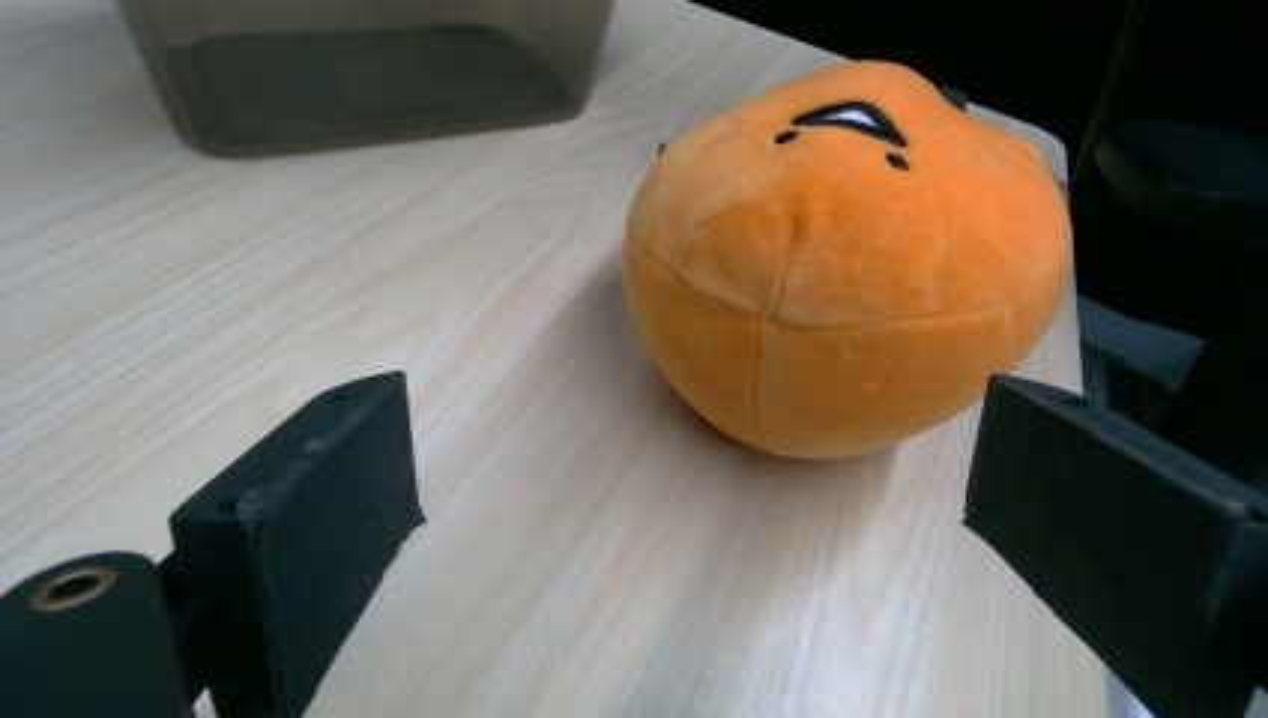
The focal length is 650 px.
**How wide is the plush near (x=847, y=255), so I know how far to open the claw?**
Approximately 11.9 centimeters

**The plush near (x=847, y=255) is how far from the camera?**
Approximately 14.1 centimeters

